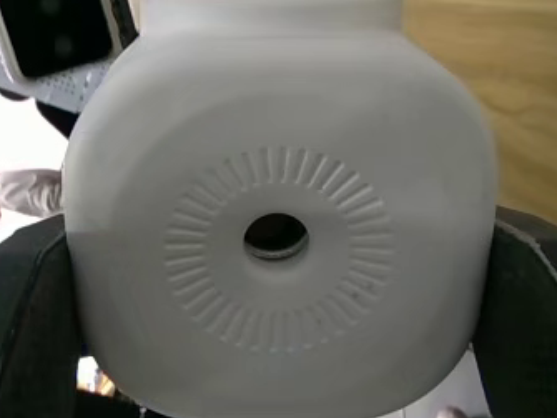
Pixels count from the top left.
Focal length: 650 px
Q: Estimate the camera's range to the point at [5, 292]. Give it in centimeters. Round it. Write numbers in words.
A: Seven centimetres.
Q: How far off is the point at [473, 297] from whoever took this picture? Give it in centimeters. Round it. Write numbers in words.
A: Nine centimetres.
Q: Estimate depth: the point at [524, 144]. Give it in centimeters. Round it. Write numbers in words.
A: Forty-three centimetres.
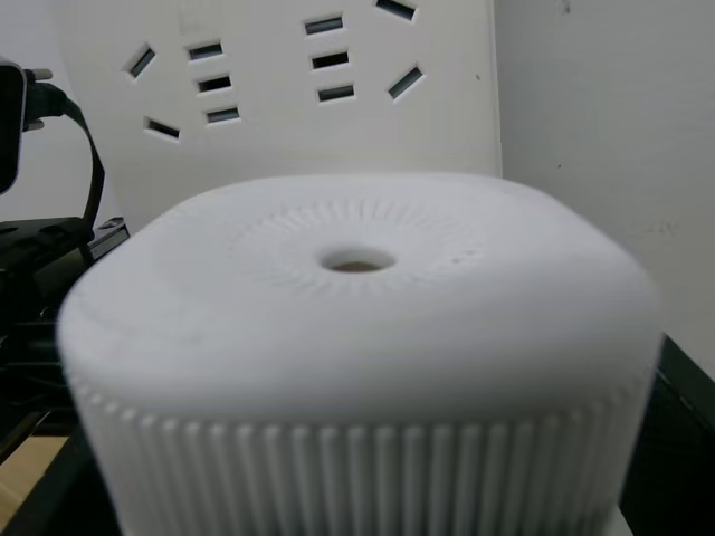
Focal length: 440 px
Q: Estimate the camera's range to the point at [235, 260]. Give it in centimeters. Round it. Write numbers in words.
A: Six centimetres.
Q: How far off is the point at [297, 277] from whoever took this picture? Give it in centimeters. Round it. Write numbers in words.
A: Six centimetres.
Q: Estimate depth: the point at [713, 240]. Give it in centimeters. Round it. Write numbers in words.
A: Nineteen centimetres.
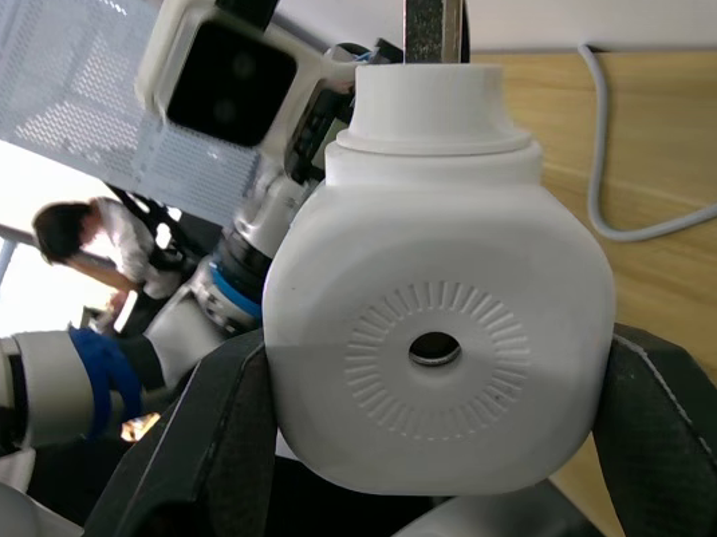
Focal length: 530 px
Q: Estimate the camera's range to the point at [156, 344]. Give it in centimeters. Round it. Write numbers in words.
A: Thirty-two centimetres.
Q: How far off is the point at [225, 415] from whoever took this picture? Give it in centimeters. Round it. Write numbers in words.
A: Seven centimetres.
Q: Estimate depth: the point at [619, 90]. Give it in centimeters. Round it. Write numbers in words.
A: Thirty-nine centimetres.
